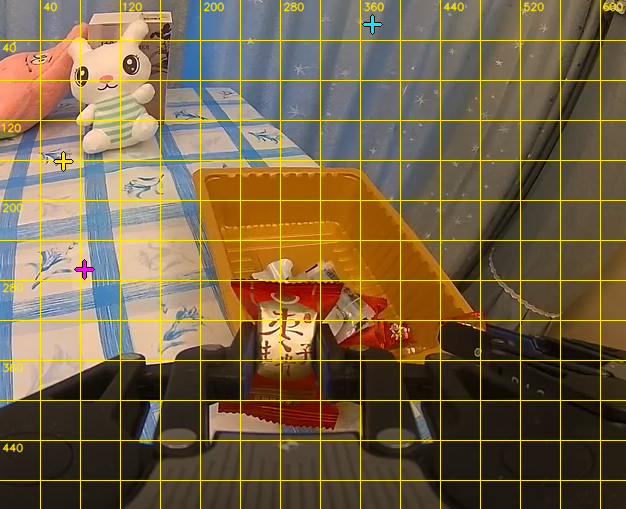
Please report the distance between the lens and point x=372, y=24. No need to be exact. Depth: 0.71 m.
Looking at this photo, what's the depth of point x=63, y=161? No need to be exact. The depth is 0.44 m.
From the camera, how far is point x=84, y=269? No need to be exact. The depth is 0.33 m.
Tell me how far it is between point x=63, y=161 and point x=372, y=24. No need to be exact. ~0.68 m
